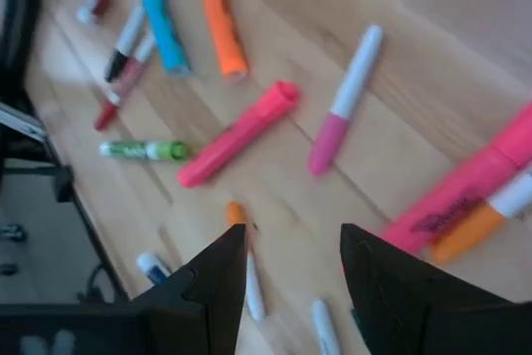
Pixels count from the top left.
If the pink cap at (329, 143) were nudged slightly to the right in the image, would the gap between it and the thick pink marker at (239, 133) in the photo shrink?
Answer:
No.
If the items were numbered upward starting from the bottom of the picture, which of the small orange-capped white marker at (255, 296) or the thick pink marker at (239, 133) gets the smaller number?
Answer:
The small orange-capped white marker.
